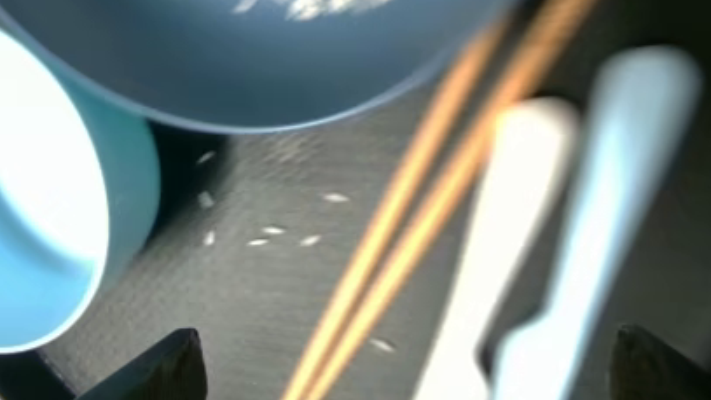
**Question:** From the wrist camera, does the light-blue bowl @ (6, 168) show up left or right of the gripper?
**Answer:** Left.

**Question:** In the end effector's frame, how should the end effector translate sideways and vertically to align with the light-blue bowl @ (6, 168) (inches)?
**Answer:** Left: 6.7 inches; down: 1.1 inches.

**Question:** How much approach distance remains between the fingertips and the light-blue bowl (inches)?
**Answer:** 5.6 inches.

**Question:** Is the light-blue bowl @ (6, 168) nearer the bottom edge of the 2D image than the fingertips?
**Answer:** No.

